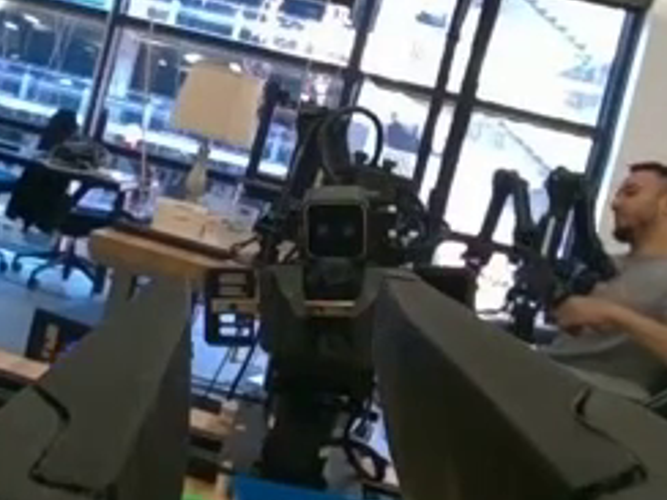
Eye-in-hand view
What's the depth of the point at <630, 50> in this frame? Answer: 4.64 meters.
Is the point at <414, 80> nearer than 2.9 meters to the camera or not? Yes or no? Answer: No.
distance camera the point at <110, 372> Answer: 0.08 meters.
From this vantage point, how far off is the point at <121, 340>? Answer: 0.08 meters.
depth from camera for the point at <20, 6> Answer: 4.54 meters.
Please report the distance between the lens and the point at <31, 375>. Answer: 0.85 meters.
